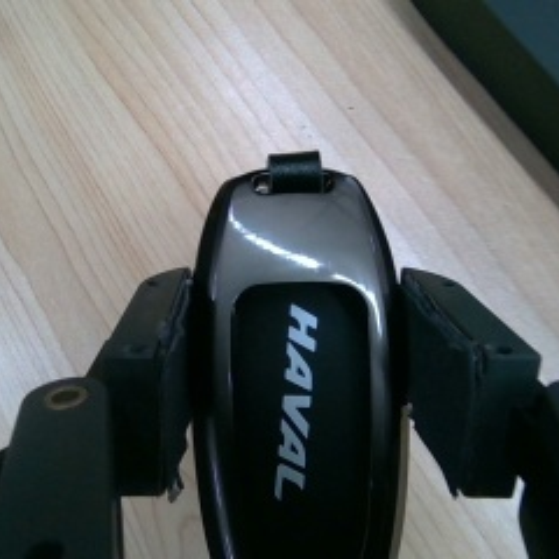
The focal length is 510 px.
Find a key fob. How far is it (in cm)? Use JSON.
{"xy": [296, 387], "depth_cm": 8.2}
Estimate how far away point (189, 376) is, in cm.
8.6
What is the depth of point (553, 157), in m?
0.168
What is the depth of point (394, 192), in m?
0.176
